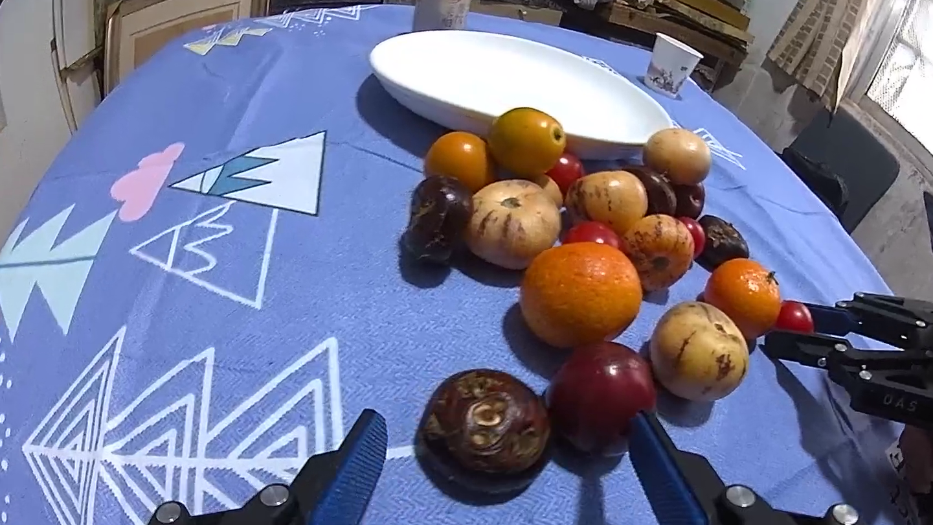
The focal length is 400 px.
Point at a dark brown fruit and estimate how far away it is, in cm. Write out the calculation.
Pixel: (440, 202)
Opposite edges: (428, 260), (448, 177)
Apparent span = sqrt((448 - 428)^2 + (260 - 177)^2) = 85 px
Actual span: about 3.6 cm
Distance from the camera = focal length * actual span / apparent span = 400 * 3.6 / 85 = 16.9 cm
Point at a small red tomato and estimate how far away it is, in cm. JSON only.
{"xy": [793, 316], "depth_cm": 19.6}
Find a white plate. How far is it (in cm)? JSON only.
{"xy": [458, 79], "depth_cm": 31.2}
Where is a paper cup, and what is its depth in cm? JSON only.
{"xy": [674, 59], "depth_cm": 43.4}
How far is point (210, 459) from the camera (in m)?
0.10
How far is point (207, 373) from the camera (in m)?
0.12
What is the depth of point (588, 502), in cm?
12.9
